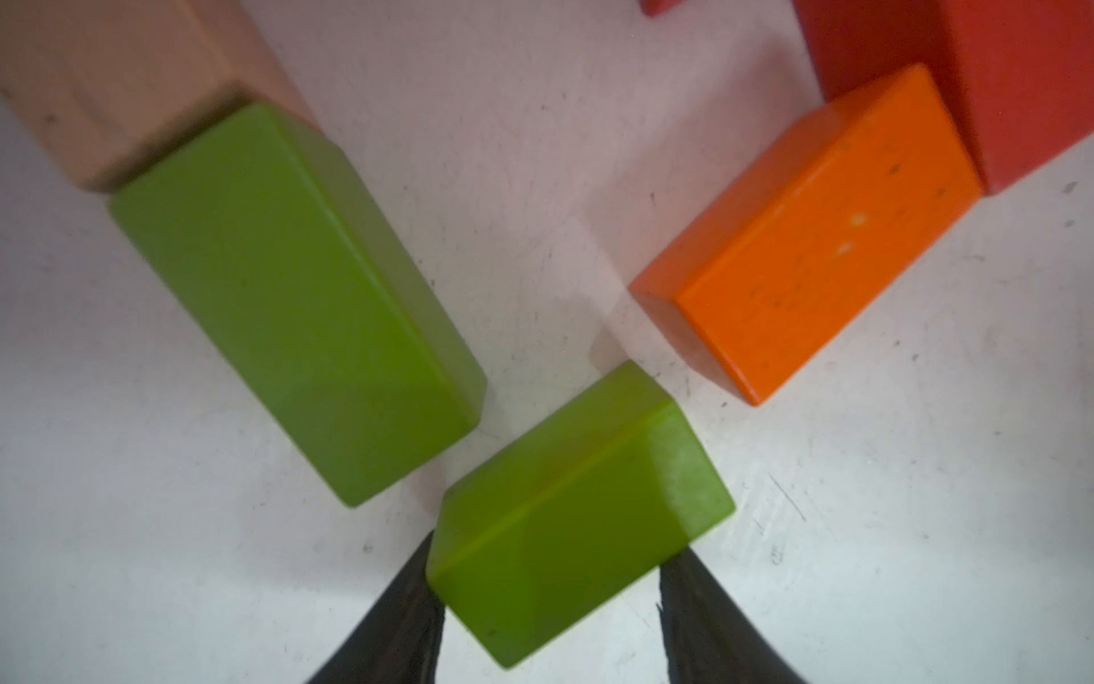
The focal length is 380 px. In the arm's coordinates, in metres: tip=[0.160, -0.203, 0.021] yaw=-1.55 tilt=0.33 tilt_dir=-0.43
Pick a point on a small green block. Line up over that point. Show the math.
Small green block: at (579, 514)
Going straight down, the gripper lands at: (548, 552)
Error right in the image ≈ 0.004 m
Error up in the image ≈ 0.019 m
Image right, in the arm's axes = (cos(yaw), sin(yaw)) = (cos(-1.55), sin(-1.55)) = (0.021, -1.000)
Image up, in the arm's axes = (-sin(yaw), cos(yaw)) = (1.000, 0.021)
Move = error right × image right + error up × image up = 0.004 × (0.021, -1.000) + 0.019 × (1.000, 0.021) = (0.019, -0.004) m
Goal = tip + move = (0.160, -0.203) + (0.019, -0.004) = (0.179, -0.207) m
Length of the move = √(0.019² + (-0.004)²) = 0.019 m
Lined up before moving (within 0.02 m)? 0.019 < 0.02, so yes
